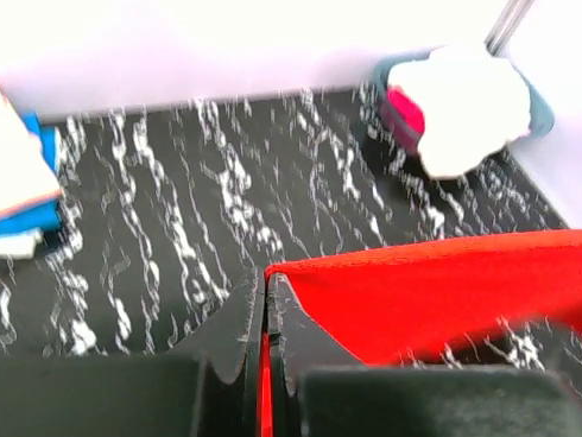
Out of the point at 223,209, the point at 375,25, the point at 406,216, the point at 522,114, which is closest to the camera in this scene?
the point at 223,209

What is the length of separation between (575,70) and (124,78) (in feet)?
2.748

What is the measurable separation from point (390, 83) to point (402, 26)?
12.3cm

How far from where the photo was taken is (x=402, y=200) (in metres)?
0.842

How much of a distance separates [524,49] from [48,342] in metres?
1.039

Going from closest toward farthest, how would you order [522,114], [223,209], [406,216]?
[223,209] → [406,216] → [522,114]

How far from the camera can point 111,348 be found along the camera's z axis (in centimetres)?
58.9

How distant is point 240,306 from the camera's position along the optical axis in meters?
0.111

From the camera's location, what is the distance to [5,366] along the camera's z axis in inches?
1.32

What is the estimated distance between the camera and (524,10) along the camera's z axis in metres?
0.962

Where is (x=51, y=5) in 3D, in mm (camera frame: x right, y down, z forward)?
(-335, -299, 632)

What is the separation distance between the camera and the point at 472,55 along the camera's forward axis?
99.0 centimetres

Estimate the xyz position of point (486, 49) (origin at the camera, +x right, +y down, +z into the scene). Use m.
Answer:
(0.435, -0.378, 1.044)

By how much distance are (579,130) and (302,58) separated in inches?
21.78

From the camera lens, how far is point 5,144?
628mm

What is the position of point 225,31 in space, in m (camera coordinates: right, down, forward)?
(-0.112, -0.316, 0.777)

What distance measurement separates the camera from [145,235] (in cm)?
69.4

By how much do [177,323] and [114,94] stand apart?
42.7cm

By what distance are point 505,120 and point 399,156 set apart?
7.76 inches

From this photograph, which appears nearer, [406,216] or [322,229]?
[322,229]

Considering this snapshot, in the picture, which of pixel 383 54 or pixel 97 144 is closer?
pixel 97 144

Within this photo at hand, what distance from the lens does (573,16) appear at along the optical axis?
0.882 meters

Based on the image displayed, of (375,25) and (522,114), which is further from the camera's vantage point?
(522,114)
